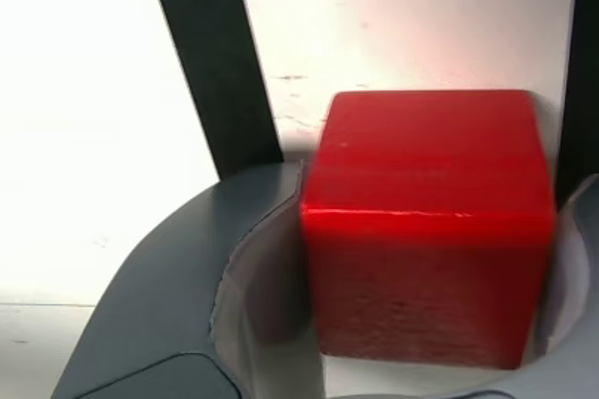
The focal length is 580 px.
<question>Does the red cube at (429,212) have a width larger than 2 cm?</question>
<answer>yes</answer>
